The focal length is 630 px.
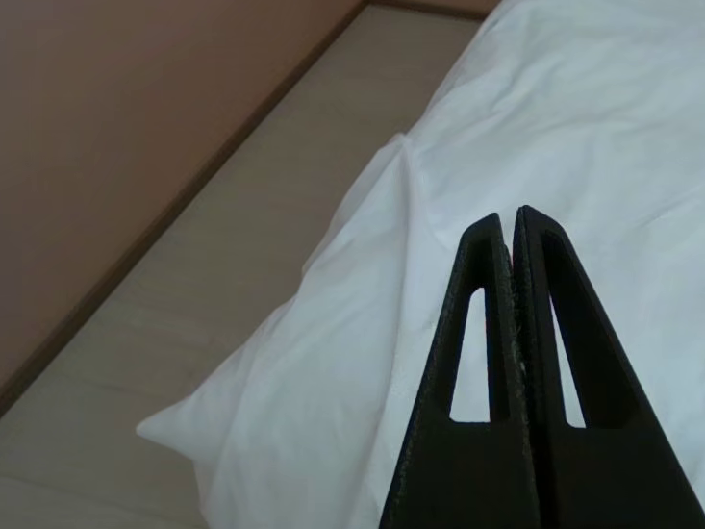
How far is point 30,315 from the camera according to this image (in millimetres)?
1249

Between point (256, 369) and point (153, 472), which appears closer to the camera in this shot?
point (256, 369)

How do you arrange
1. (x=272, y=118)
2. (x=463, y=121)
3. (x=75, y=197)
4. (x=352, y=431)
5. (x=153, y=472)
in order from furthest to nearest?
(x=272, y=118) → (x=75, y=197) → (x=153, y=472) → (x=463, y=121) → (x=352, y=431)

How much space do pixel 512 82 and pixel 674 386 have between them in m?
0.502

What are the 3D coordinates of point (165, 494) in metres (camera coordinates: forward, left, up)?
(1.083, 0.299, -0.377)

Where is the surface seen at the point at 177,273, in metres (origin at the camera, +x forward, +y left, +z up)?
(1.472, 0.381, -0.020)

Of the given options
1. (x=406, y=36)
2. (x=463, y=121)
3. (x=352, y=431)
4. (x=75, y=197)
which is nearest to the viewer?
(x=352, y=431)

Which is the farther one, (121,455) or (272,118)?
(272,118)

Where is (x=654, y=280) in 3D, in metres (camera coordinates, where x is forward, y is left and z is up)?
(0.527, -0.271, -0.014)

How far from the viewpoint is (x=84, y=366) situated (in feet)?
4.239

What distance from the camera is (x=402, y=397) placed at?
0.497 meters

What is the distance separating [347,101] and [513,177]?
147.2cm

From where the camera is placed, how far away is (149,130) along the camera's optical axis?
4.804ft

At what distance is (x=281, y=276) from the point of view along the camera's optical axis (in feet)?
4.770

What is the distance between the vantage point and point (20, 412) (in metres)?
1.224

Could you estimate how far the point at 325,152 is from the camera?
1825 millimetres

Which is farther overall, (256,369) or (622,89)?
(622,89)

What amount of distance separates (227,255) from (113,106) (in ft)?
1.286

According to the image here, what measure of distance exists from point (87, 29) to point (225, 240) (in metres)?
0.528

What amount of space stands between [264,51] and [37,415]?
1.171 meters

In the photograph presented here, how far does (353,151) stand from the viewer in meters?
1.822

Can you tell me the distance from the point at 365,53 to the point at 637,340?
2.004 meters

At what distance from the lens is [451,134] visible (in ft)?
2.436
